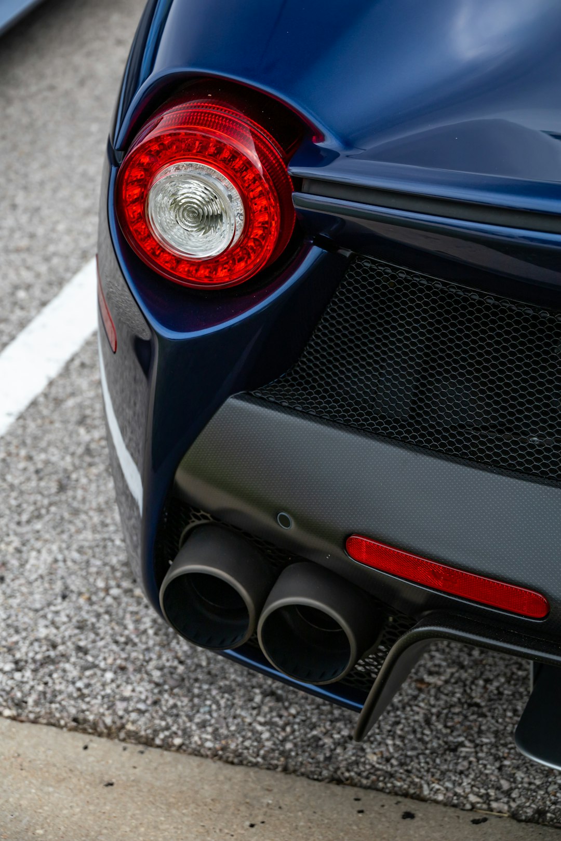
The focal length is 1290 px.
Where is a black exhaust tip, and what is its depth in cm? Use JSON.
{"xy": [215, 588], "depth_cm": 123.7}
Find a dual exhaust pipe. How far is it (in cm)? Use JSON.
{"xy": [269, 606], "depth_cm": 114.9}
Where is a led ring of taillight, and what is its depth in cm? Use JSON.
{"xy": [205, 195], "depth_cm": 106.9}
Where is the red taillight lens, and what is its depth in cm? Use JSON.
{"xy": [448, 578], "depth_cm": 109.7}
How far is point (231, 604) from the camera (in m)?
1.231
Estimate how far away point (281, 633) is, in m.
1.188
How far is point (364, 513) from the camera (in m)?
1.103
